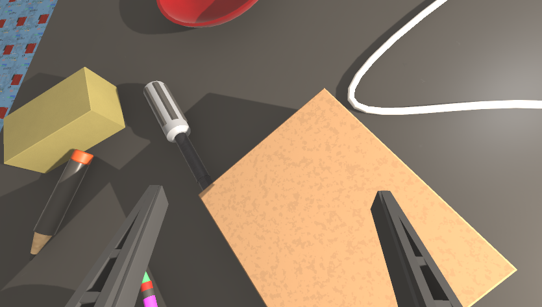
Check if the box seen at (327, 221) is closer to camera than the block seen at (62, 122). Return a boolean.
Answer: true
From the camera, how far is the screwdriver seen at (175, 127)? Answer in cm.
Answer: 21.5 centimetres
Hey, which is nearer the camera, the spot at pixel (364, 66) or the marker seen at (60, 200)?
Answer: the spot at pixel (364, 66)
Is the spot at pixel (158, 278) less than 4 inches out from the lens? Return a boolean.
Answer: false
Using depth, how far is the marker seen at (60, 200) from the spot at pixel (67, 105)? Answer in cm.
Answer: 7.6 centimetres
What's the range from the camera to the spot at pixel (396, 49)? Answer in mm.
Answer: 200 millimetres
